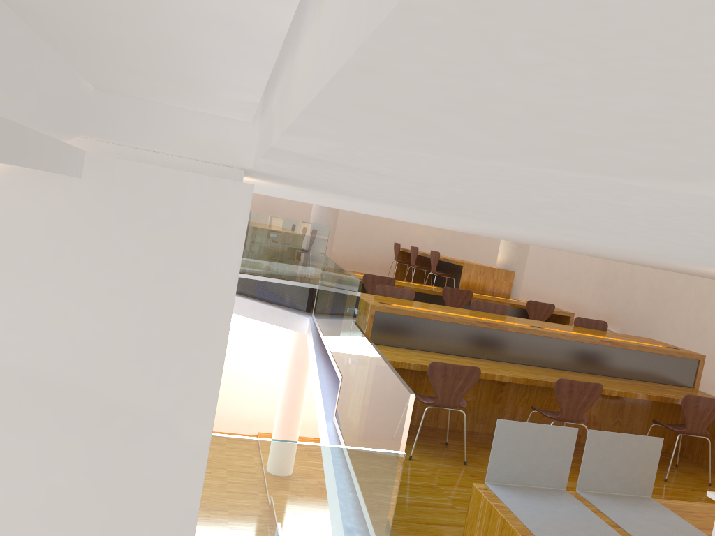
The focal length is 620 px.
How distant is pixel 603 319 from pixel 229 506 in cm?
791

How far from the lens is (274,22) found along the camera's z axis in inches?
21.4

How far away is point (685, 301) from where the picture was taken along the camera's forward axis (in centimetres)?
784

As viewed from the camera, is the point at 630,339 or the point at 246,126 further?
the point at 630,339

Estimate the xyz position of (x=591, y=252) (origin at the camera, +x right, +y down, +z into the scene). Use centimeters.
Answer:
(94, -6, 249)

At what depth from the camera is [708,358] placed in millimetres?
7343

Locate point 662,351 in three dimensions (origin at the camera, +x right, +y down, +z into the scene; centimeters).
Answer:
(271, 74, 550)

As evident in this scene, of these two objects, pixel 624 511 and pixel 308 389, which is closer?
pixel 624 511

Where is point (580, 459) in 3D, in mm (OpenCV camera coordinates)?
(1766, 1517, 4901)

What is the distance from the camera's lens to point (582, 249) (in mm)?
2360

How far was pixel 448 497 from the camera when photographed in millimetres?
3684

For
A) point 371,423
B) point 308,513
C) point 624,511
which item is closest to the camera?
point 308,513

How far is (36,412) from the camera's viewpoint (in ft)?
3.92

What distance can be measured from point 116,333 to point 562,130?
1.05 m

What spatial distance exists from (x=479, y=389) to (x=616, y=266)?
515 cm

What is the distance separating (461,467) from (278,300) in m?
4.32

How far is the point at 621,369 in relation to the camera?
5.44 metres

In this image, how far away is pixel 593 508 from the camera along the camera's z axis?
3.03m

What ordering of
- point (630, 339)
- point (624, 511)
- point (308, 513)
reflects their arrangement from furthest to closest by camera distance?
1. point (630, 339)
2. point (624, 511)
3. point (308, 513)

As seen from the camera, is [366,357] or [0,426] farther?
[366,357]

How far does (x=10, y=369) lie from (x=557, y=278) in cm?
1046

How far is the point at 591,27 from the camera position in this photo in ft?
0.69

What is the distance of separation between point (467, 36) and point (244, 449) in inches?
105
